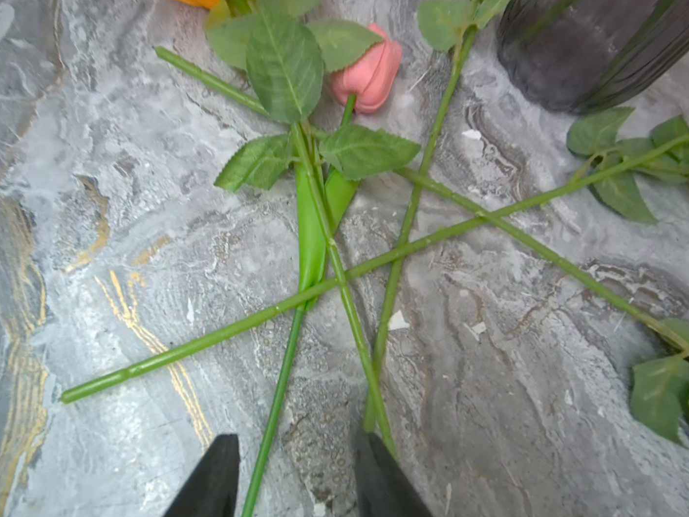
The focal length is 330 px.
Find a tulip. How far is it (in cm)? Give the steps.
Position in the image: (365, 79)
Endpoints: (354, 94), (394, 40)
Apparent size = √((394 - 354)² + (94 - 40)²) = 67 px
Actual size ≈ 3.8 cm
Distance from the camera = focal length × actual size / apparent size = 330 × 3.8 / 67 = 18.7 cm
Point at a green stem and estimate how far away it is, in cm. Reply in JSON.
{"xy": [297, 130], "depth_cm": 18.3}
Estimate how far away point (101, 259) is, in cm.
17.9
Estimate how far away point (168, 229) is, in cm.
18.6
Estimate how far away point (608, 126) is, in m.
0.218
